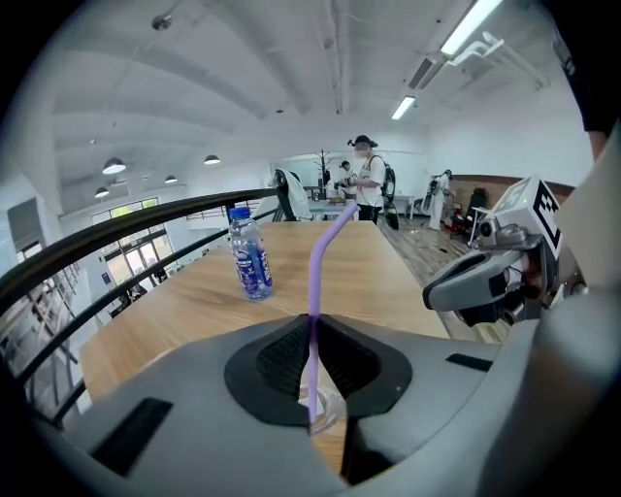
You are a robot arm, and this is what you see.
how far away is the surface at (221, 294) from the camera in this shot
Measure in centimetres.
Approximately 34.7 centimetres
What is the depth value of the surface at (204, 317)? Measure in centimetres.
Approximately 27.0 centimetres
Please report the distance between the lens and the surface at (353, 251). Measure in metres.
Approximately 0.546 metres
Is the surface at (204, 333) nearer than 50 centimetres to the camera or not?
Yes
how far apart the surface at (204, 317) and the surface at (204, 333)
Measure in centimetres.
Approximately 4.7 centimetres
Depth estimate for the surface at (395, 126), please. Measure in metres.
Approximately 3.633 metres
